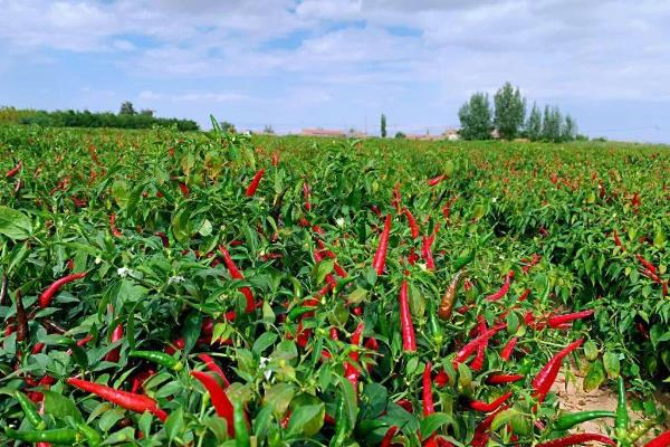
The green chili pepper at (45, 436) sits 35 inches from the camera.
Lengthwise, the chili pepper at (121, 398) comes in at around 5 inches.
